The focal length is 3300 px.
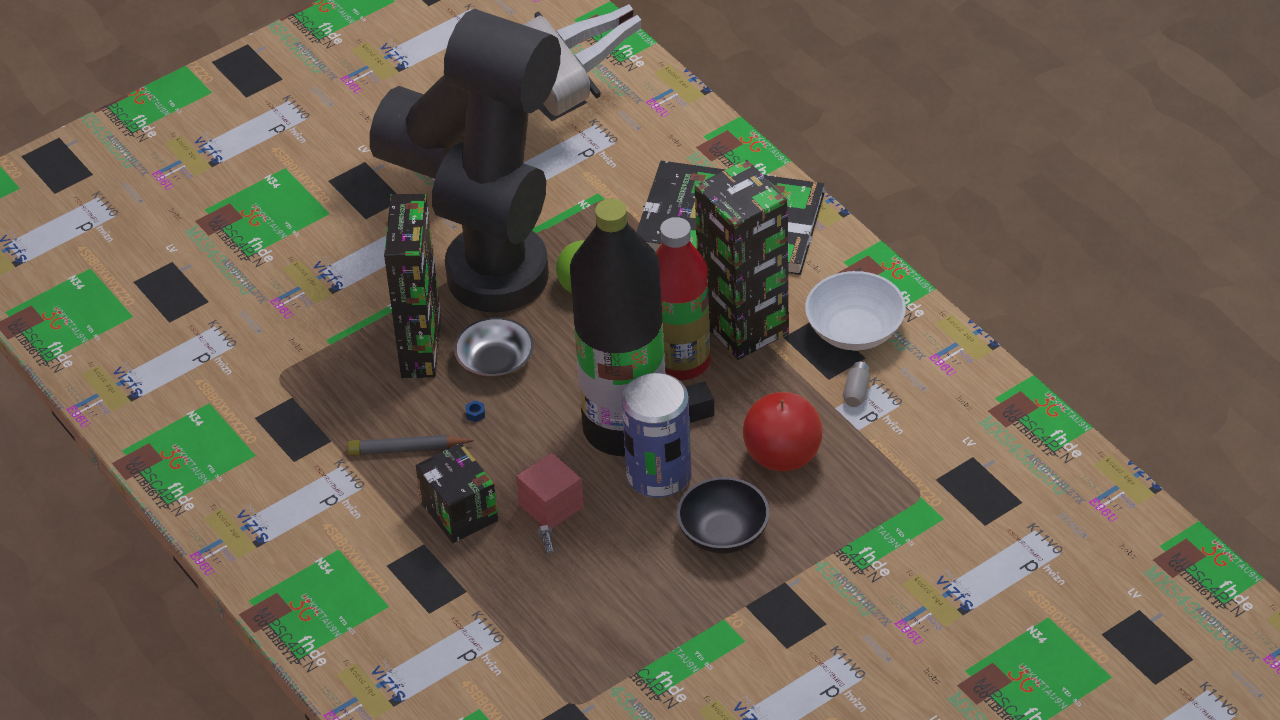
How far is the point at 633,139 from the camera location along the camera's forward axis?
3.68 metres

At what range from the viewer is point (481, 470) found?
10.758ft

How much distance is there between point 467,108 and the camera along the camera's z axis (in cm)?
339.0

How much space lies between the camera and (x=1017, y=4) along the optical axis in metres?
4.84

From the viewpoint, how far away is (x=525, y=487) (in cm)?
328.7

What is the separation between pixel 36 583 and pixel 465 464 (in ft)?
3.56

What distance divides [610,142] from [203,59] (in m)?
0.50

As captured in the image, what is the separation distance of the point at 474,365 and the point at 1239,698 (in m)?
0.87

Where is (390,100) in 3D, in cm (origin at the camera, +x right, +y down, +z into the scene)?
(-26.9, -27.9, 355.0)

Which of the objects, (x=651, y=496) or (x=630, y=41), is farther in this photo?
(x=630, y=41)

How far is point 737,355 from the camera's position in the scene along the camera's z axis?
3.44 m

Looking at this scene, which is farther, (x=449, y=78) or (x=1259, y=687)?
(x=449, y=78)

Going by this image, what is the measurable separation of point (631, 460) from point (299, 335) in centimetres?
42.5

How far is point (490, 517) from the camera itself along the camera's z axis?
10.828 ft

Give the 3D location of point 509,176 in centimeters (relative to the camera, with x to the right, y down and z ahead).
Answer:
(-13.5, -19.0, 340.5)

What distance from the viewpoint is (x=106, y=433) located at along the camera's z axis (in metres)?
3.41

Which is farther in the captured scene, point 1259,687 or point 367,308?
point 367,308
